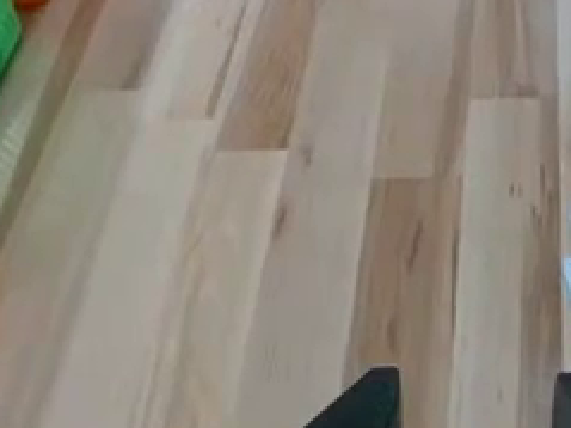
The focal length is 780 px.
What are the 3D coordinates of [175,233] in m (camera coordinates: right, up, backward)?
(-0.050, -0.010, -0.378)

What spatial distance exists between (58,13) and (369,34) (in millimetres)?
194

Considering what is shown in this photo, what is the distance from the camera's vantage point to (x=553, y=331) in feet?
0.97

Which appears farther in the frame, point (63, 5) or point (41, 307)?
point (63, 5)

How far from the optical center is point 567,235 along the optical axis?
0.32 meters

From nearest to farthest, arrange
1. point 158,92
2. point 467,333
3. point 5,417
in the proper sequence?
point 467,333 → point 5,417 → point 158,92

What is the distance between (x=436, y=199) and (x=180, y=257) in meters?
0.12

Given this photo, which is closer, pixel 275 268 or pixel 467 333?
pixel 467 333

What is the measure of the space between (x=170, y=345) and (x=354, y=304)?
8.1cm

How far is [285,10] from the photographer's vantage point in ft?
1.49

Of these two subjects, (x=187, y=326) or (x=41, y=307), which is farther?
(x=41, y=307)

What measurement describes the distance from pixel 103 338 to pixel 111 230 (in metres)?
0.06

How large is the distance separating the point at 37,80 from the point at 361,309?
0.814 feet

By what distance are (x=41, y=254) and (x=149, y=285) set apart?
0.06 m

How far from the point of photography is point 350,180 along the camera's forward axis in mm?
370

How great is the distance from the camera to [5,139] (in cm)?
44.6

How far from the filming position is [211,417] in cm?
31.5

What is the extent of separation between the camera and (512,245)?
324 mm

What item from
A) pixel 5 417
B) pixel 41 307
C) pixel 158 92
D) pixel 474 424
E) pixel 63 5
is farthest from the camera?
pixel 63 5

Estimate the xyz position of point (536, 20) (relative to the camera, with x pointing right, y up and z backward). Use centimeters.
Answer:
(13.2, 10.2, -40.0)

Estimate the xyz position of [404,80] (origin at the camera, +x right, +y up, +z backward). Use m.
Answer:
(0.062, 0.068, -0.399)

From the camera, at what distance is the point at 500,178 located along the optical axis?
347 millimetres

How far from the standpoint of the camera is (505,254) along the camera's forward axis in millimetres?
323
